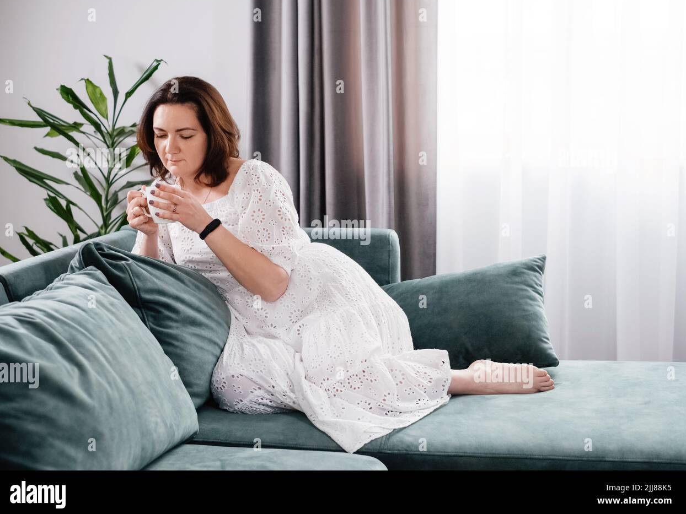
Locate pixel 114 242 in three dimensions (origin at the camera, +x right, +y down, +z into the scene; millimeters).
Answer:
(-638, -40, 1761)

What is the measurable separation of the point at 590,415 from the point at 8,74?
2811 mm

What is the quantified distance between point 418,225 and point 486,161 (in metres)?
0.39

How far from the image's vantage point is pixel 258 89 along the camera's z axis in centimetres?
258

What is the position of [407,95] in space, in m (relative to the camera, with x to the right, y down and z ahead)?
(0.26, -0.65, 2.53)

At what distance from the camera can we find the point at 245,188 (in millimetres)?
1643

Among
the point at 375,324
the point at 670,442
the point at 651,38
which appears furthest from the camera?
the point at 651,38

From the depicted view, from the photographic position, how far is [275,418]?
1.39 meters

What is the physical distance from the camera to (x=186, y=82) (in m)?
1.68

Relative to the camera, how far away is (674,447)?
1.23 metres

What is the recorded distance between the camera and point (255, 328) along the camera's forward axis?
1587 mm

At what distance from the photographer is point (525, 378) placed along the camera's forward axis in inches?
61.7

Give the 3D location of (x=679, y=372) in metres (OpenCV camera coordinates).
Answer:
(0.89, 0.31, 1.67)

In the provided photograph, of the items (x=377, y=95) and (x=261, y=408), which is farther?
(x=377, y=95)

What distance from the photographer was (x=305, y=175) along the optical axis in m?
2.58

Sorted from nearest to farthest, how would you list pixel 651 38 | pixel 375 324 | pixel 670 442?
pixel 670 442 → pixel 375 324 → pixel 651 38

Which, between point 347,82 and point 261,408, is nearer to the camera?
point 261,408

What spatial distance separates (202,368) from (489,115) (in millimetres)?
1691

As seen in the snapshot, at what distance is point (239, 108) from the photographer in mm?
2767

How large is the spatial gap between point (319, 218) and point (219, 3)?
41.1 inches

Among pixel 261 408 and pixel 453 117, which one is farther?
pixel 453 117

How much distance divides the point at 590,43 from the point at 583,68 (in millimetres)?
97

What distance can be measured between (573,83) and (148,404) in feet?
6.87
